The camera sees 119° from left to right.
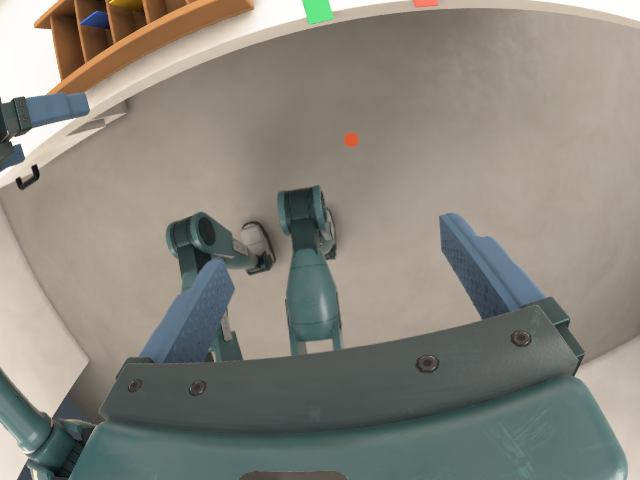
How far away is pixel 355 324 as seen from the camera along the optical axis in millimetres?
1352

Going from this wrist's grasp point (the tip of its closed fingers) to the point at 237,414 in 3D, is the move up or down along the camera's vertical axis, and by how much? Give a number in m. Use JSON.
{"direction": "down", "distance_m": 0.027}

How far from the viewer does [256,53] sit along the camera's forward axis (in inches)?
34.52

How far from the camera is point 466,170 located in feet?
3.37

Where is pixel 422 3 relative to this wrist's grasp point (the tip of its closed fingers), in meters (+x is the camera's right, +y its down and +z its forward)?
(0.107, -0.267, 0.104)

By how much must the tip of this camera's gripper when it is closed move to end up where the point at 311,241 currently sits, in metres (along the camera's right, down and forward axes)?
(-0.023, -0.004, 0.492)

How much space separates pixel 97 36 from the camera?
0.783 feet

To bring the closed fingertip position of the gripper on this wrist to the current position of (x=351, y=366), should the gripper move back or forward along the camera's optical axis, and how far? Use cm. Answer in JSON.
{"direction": "back", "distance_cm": 9.3}

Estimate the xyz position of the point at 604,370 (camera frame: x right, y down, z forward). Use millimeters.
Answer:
(2049, 940, 1409)

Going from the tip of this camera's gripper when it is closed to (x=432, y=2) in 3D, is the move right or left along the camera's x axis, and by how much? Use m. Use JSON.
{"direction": "right", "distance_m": 0.119}

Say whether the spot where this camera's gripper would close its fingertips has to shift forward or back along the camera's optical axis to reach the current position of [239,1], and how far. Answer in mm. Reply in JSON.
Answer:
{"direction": "forward", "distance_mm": 73}

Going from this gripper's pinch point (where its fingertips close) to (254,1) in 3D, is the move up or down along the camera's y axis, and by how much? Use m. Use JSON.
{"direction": "up", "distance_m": 0.270}

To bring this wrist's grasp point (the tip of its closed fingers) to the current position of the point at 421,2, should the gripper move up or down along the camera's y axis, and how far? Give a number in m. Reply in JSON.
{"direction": "up", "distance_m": 0.268}

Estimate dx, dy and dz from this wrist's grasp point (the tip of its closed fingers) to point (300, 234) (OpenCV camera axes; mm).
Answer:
(-46, -19, 496)

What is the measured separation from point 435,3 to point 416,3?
23 mm

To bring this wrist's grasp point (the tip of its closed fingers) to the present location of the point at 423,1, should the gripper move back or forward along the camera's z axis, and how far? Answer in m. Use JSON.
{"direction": "forward", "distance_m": 0.103}

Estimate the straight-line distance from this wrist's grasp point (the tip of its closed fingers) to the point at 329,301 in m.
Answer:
0.47

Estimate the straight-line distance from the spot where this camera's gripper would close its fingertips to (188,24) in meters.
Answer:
0.28
